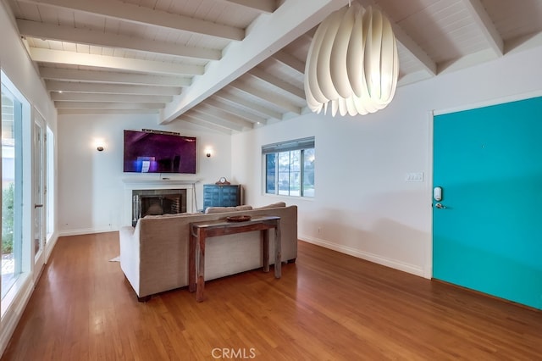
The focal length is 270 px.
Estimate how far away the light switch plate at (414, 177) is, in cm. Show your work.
Opposite edges: (404, 177), (423, 177)
Physical span ~ 23.4 cm
Apparent span = 423 - 404 = 19 px
Depth = focal length * physical span / apparent span = 270 * 23.4 / 19 = 332.5 cm
